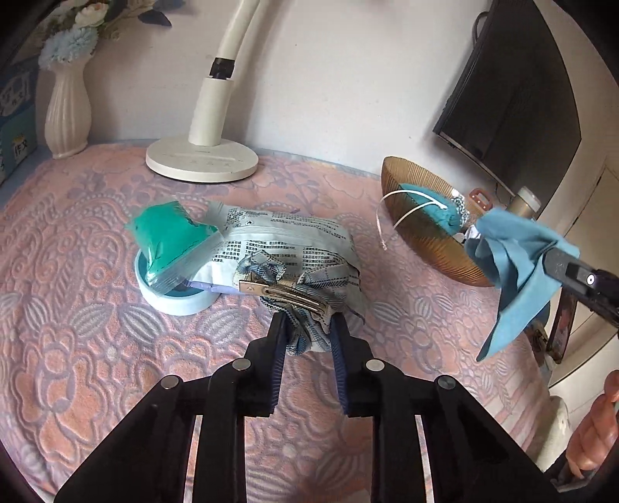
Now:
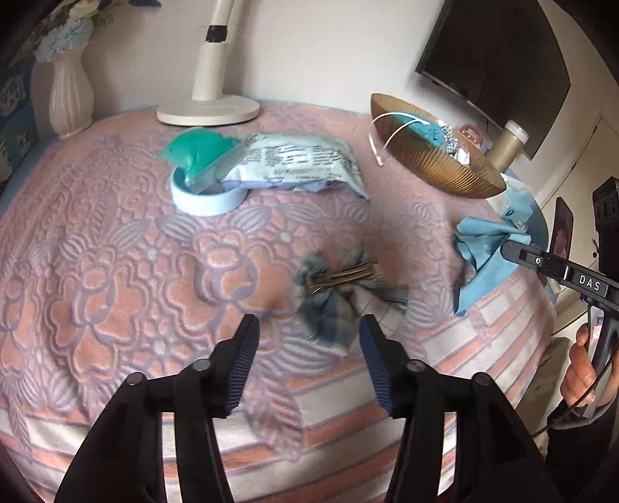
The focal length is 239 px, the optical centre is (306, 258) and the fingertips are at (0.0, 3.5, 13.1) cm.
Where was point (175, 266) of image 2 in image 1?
[134, 376]
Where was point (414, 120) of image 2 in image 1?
[430, 201]
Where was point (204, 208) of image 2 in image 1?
[169, 307]
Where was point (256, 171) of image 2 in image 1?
[232, 273]
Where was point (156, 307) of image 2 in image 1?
[115, 417]
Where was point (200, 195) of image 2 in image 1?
[162, 296]
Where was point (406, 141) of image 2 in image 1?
[418, 225]
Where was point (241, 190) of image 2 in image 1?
[213, 293]
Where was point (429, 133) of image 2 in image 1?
[445, 219]
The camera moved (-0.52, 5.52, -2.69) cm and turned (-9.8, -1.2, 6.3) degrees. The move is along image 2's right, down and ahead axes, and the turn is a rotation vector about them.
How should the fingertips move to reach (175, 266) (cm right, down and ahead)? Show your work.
In image 1: (134, 376)
Lens distortion: too large to triangulate
Depth ≈ 13.9 cm
Right of the camera ≈ -8.5 cm
Down from the camera ≈ 0.6 cm
Offset = (right, down, depth) − fingertips = (-8.5, 0.6, 13.9) − (0.0, 3.5, 13.1) = (-8.5, -2.9, 0.8) cm
Would closing now pinch that exact spot? no
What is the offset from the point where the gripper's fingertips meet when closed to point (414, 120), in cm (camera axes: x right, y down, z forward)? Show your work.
In image 1: (430, 201)
Lens distortion: too large to triangulate
Depth ≈ 22.2 cm
Right of the camera ≈ 12.5 cm
Down from the camera ≈ -16.0 cm
Offset = (right, down, depth) − fingertips = (12.5, -16.0, 22.2) − (0.0, 3.5, 13.1) = (12.5, -19.5, 9.1) cm
Would closing now pinch that exact spot? no
